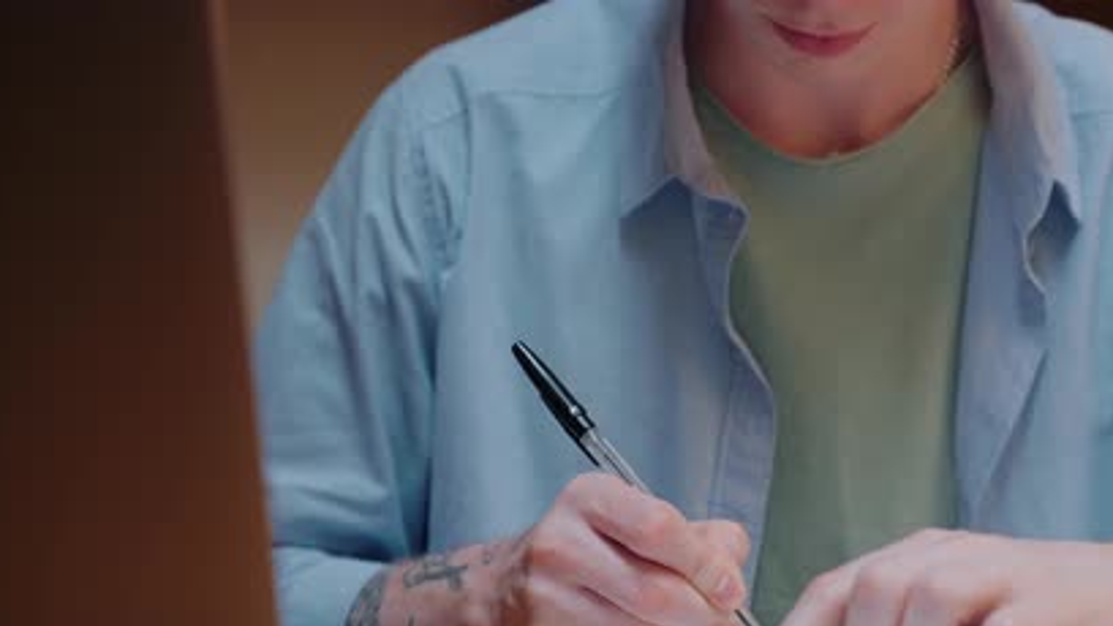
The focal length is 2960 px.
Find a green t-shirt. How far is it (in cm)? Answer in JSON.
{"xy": [853, 325], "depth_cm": 159.8}
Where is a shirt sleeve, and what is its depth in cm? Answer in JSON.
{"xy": [349, 379], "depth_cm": 158.5}
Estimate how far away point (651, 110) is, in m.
1.598
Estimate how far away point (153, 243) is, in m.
0.916
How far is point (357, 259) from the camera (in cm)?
159.8
